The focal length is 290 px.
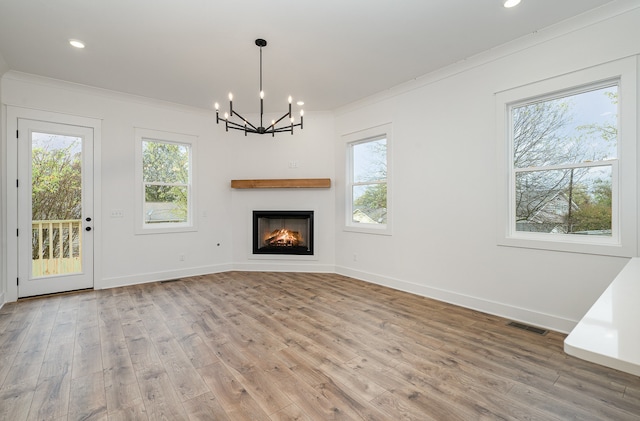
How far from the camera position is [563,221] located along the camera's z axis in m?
2.82

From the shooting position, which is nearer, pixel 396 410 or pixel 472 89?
pixel 396 410

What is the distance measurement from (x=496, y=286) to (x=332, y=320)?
1.80 metres

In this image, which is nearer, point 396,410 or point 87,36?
point 396,410

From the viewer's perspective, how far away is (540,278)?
2.85 meters

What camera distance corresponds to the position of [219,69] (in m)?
3.53

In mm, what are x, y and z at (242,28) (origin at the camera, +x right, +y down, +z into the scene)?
(-717, -1684, 2719)

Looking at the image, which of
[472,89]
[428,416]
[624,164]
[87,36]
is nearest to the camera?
[428,416]

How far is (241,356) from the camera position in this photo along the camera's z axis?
2299 mm

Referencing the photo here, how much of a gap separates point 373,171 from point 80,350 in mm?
3998

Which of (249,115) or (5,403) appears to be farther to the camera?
(249,115)

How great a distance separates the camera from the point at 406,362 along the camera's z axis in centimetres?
220

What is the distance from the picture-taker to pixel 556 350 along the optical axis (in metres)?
2.38

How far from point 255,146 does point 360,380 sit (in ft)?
14.1

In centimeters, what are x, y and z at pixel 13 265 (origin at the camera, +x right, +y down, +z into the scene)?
(-380, 68, 365)

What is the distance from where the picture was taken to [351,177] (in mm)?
4973

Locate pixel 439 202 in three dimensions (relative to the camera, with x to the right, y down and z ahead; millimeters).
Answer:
(1489, -100, 3662)

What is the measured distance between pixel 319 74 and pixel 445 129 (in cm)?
170

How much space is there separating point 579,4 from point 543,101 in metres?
0.80

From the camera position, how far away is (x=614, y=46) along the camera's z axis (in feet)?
8.01

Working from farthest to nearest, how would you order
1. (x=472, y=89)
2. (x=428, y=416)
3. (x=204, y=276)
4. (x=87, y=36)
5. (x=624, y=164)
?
(x=204, y=276)
(x=472, y=89)
(x=87, y=36)
(x=624, y=164)
(x=428, y=416)

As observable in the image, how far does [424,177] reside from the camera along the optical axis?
12.6ft

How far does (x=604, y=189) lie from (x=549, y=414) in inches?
79.4
